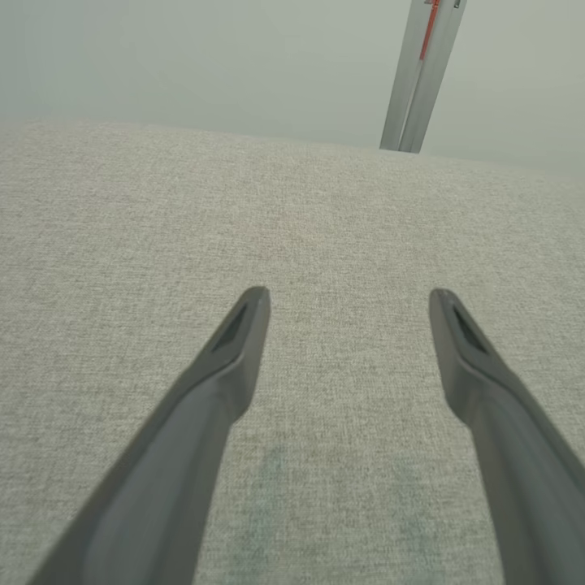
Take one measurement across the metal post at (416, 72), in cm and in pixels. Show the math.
Real size: about 7.6 cm
Endpoints: (396, 68), (442, 79)
Size in the image = sqrt((442 - 396)^2 + (79 - 68)^2) = 47 px
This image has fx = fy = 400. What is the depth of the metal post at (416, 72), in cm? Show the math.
Distance = focal length * real size / size in the image = 400 * 7.6 / 47 = 64.7 cm
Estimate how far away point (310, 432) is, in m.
0.16
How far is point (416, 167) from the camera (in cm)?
35.9
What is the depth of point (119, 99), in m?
0.61
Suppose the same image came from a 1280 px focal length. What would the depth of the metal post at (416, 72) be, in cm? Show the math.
Distance = focal length * real size / size in the image = 1280 * 7.6 / 47 = 207.0 cm
